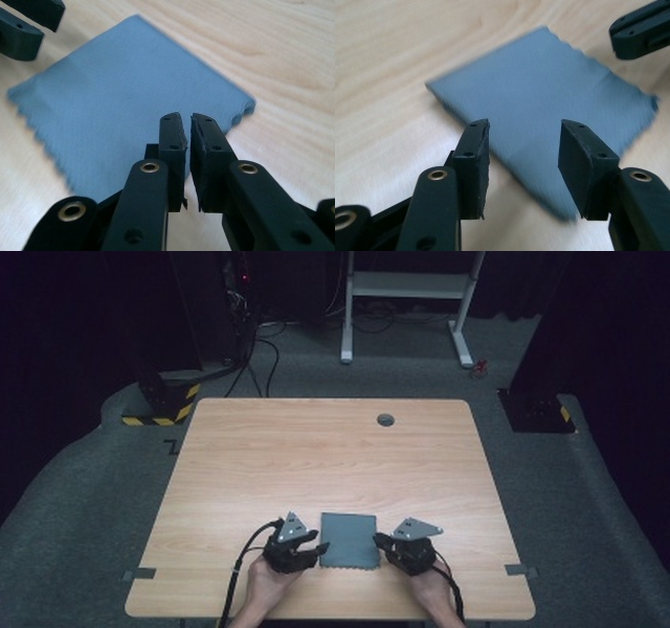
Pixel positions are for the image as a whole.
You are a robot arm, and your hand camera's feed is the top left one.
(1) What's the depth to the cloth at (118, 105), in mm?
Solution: approximately 154 mm
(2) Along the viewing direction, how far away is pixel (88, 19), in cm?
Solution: approximately 21.4 cm
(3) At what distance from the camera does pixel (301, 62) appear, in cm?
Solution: approximately 17.7 cm
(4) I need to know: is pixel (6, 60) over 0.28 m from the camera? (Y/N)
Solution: N
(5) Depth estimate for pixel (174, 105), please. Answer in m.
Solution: approximately 0.152 m
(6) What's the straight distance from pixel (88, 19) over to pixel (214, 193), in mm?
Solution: approximately 207 mm
